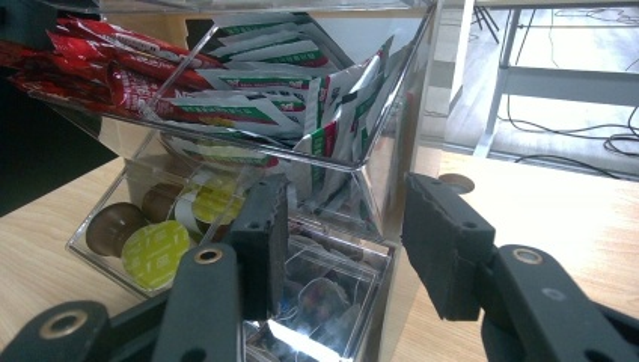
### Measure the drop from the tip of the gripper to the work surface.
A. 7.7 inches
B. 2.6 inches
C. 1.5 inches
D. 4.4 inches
A

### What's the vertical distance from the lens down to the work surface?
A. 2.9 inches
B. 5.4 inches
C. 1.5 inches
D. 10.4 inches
D

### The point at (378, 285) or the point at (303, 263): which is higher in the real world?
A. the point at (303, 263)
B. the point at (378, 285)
B

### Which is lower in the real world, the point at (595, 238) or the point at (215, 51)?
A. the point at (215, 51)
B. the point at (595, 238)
B

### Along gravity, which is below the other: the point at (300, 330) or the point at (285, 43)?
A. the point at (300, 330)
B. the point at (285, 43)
A

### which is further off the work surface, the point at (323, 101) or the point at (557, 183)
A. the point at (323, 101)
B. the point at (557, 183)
A

